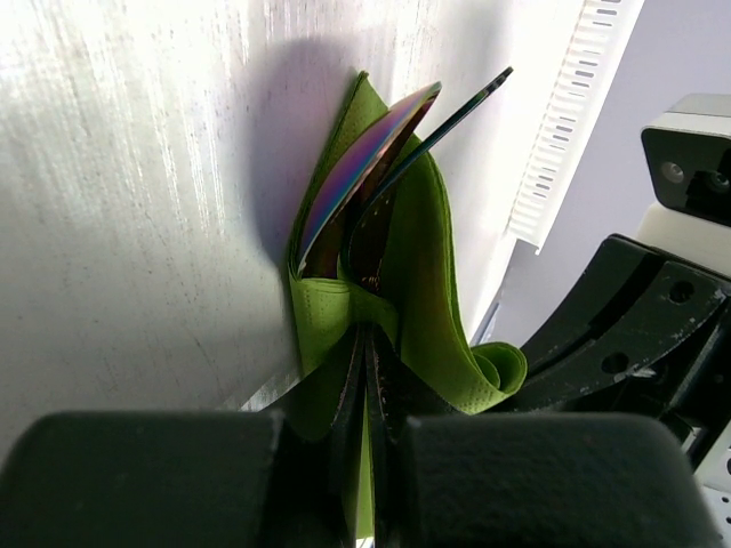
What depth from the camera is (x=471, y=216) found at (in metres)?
0.30

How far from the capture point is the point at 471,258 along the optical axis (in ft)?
1.18

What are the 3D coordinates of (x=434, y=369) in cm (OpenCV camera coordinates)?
(2.5, 2.6, 13.3)

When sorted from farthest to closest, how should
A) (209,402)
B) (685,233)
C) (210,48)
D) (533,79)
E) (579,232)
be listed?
(579,232) > (533,79) > (685,233) > (209,402) > (210,48)

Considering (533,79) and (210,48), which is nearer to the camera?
(210,48)

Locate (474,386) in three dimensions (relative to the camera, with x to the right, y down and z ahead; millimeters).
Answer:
(36, 30, 128)

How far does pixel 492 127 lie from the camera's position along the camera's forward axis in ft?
0.85

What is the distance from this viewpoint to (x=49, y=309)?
0.211ft

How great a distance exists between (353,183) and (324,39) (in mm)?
30

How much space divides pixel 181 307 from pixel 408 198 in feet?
0.23

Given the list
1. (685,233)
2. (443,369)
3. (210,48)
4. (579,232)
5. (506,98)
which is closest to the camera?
(210,48)

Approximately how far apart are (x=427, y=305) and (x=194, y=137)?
8.1cm

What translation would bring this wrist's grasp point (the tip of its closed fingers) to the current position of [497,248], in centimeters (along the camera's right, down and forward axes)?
(16.5, -5.3, 34.6)

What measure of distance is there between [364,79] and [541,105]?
0.34m

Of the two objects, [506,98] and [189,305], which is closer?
[189,305]

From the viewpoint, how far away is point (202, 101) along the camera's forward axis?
0.240ft

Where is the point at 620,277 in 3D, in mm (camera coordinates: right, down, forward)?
(109, -1, 177)

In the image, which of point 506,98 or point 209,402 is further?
point 506,98

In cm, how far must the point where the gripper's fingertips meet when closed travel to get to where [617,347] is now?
10.4

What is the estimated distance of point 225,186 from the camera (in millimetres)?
85

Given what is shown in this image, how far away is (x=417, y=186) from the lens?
12.5 cm

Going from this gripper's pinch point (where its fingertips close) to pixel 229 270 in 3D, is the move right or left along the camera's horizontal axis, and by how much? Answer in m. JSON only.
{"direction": "left", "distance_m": 0.024}

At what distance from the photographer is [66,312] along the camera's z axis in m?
0.07

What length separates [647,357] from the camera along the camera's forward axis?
0.16 metres

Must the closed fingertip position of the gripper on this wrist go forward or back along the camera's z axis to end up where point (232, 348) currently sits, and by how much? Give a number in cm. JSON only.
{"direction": "back", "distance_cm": 4.2}

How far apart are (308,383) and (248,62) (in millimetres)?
62

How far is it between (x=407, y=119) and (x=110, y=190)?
0.06m
